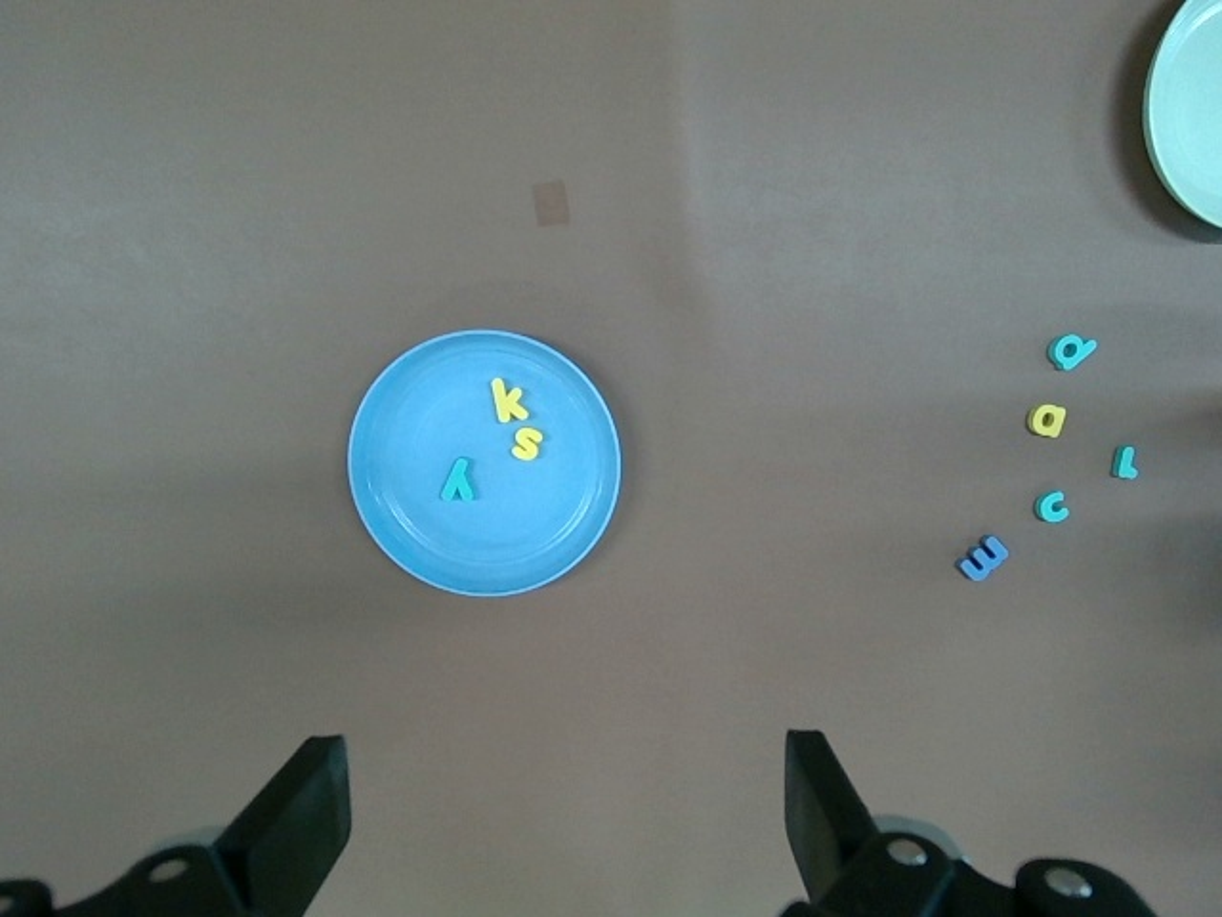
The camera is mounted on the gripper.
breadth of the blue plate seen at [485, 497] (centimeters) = 19.7
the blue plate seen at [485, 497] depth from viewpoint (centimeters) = 56.3
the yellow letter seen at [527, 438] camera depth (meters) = 0.555
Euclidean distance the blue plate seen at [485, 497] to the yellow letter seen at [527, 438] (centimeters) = 5.6
